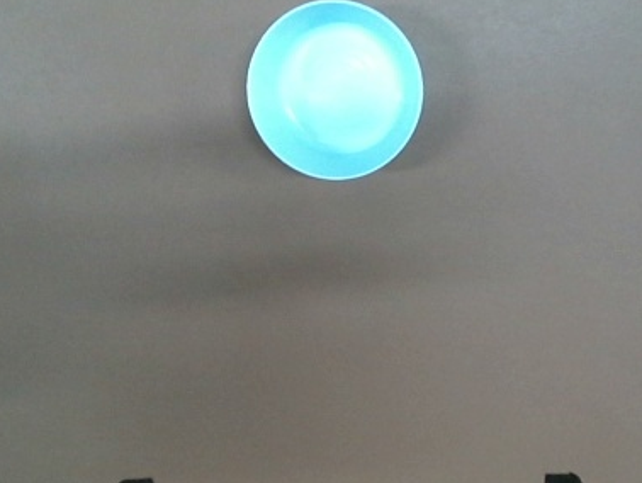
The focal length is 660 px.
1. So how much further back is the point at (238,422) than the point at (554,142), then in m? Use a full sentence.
The depth of the point at (238,422) exceeds that of the point at (554,142) by 0.100 m.
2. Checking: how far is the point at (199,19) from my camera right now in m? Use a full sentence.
Measured from the camera, the point at (199,19) is 0.489 m away.
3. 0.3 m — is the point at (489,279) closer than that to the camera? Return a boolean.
false
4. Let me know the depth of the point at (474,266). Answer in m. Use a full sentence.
The point at (474,266) sits 0.510 m from the camera.
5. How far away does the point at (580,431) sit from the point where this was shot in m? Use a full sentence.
Measured from the camera, the point at (580,431) is 0.536 m away.
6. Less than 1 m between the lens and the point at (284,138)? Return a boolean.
true
